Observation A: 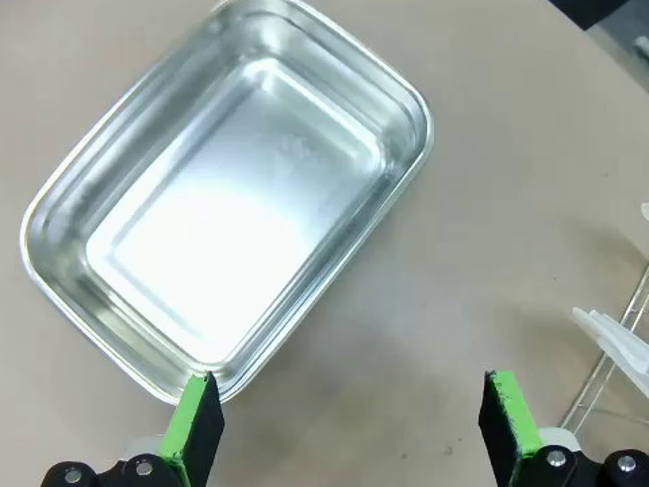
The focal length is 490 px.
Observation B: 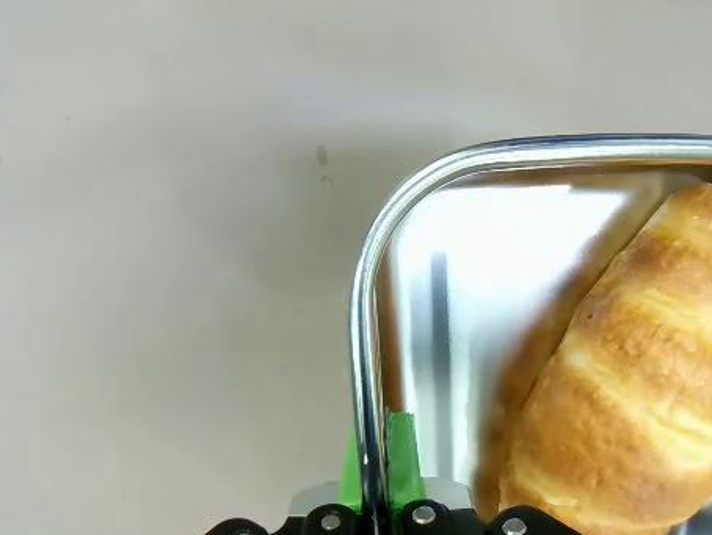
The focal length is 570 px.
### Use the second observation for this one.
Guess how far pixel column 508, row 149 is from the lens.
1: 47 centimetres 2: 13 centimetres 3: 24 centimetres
2

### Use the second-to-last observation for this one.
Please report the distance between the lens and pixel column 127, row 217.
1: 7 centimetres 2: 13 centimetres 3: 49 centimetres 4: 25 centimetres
4

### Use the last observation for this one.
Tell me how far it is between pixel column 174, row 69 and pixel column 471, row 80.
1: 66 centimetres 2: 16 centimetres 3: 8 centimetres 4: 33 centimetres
2

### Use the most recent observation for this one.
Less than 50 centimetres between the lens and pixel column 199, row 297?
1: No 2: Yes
2

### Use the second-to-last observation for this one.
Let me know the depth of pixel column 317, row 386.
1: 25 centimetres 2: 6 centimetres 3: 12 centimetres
1

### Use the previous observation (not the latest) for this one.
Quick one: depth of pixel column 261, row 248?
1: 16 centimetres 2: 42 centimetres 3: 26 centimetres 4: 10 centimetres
3

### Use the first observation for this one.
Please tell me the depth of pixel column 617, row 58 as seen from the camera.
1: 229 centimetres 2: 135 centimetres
2

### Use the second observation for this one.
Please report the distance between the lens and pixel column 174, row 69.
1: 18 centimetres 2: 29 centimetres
2

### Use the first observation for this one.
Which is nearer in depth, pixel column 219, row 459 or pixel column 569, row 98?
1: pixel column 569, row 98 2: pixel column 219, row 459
2

